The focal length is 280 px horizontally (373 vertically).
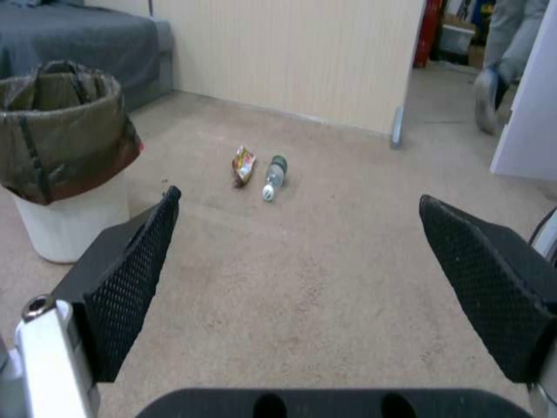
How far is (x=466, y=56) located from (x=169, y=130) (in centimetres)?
387.7

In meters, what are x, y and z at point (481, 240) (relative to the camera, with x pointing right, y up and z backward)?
(0.061, -0.007, -0.087)

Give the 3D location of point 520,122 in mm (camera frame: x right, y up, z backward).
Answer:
(937, 262, -1108)

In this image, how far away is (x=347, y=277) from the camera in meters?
0.668

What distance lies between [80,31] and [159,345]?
0.988 m

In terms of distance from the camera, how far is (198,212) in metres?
0.809

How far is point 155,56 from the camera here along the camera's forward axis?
55.07 inches

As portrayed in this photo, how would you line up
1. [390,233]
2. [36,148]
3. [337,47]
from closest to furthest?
[36,148] → [390,233] → [337,47]

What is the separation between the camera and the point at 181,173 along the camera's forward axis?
0.966 meters

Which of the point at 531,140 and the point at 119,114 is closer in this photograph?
the point at 119,114

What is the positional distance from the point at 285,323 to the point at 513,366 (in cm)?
50.2

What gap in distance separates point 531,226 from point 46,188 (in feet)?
4.238

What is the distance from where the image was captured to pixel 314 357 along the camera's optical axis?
0.510 metres

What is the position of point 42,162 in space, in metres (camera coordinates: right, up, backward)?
(-0.424, 0.066, -0.502)

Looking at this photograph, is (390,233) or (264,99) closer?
(390,233)

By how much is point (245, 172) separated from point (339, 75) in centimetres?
70.8

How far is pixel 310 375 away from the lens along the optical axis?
48.4cm

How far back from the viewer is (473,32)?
10.925 feet

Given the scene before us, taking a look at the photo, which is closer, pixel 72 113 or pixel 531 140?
pixel 72 113

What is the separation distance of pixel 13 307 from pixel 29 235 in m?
0.132

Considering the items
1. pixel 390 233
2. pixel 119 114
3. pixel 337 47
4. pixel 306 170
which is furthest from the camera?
pixel 337 47

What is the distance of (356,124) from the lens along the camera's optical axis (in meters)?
1.452

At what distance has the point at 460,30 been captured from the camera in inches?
135.35
